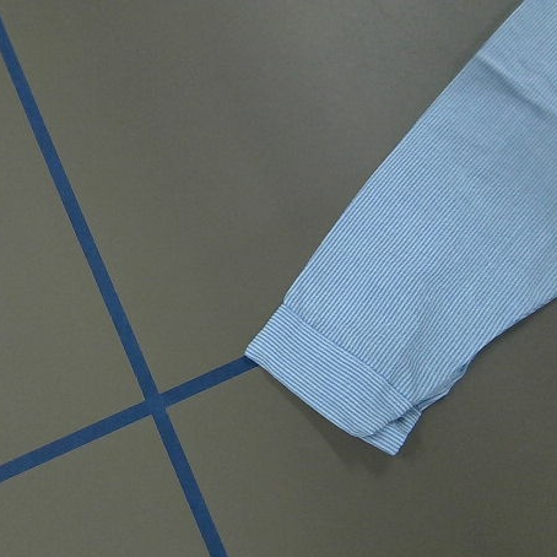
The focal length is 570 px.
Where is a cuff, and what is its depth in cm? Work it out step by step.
Location: (329, 379)
Endpoints: (263, 328), (406, 436)
Size in the image = √((406 − 263)² + (436 − 328)²) = 179 px
Actual size ≈ 11.4 cm
Depth = focal length × actual size / size in the image = 570 × 11.4 / 179 = 36.3 cm
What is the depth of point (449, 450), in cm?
37.1
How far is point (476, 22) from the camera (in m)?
0.439
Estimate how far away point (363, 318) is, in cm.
38.4
